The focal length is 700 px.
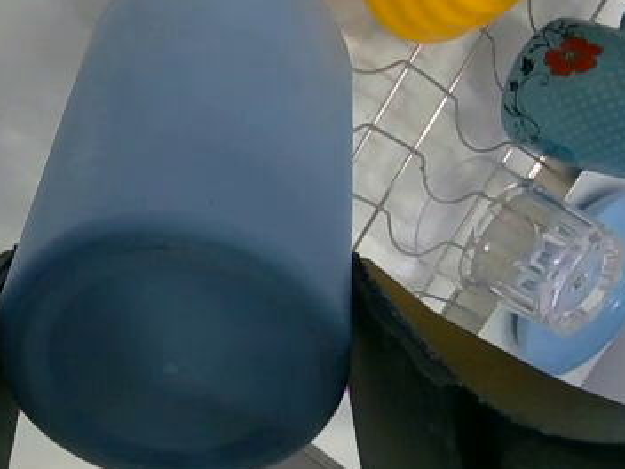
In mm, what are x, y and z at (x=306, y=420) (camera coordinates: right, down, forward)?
(-1, 32, 125)

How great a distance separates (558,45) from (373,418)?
13.59 inches

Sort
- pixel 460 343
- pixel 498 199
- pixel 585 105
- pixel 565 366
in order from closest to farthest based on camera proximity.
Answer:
pixel 460 343 → pixel 585 105 → pixel 498 199 → pixel 565 366

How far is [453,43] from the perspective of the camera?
458 millimetres

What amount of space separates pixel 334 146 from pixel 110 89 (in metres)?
0.05

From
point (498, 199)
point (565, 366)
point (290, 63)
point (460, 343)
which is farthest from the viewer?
point (565, 366)

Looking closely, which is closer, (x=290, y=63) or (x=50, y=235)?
(x=50, y=235)

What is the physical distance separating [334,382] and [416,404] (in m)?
0.03

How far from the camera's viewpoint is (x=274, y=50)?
0.469 ft

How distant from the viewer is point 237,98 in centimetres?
12.7

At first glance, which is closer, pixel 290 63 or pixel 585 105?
pixel 290 63

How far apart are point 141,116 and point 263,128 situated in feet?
0.07

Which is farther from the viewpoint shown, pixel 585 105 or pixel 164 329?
pixel 585 105

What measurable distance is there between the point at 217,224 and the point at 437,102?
39.4 centimetres

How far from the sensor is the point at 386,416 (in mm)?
111

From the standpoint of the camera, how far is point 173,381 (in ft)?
0.39

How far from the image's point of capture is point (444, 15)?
1.088ft

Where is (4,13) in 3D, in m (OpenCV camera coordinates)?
(-0.133, -0.095, 0.280)

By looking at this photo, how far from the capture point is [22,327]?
4.29 inches

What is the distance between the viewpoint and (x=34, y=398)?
117 mm

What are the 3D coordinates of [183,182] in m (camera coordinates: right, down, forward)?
(-0.020, -0.008, 0.109)

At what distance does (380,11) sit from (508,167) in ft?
0.80

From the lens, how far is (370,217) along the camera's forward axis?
1.593 ft
